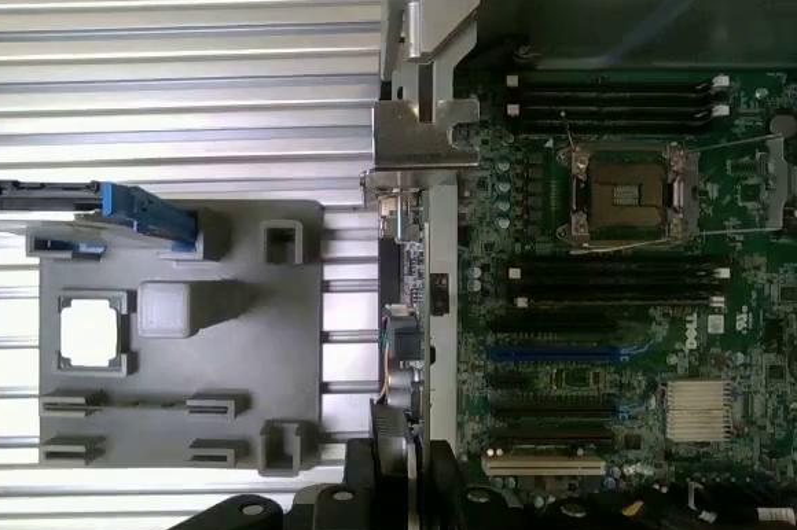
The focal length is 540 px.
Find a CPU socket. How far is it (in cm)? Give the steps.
Pixel: (631, 188)
Edges: (572, 195), (691, 195)
Size in the image = 691 - 572 = 119 px
Real size ~ 8.4 cm
Distance from the camera = focal length * real size / size in the image = 540 * 8.4 / 119 = 38.1 cm
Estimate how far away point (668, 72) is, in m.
0.388
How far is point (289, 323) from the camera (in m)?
0.417
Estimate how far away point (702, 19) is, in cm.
31.8
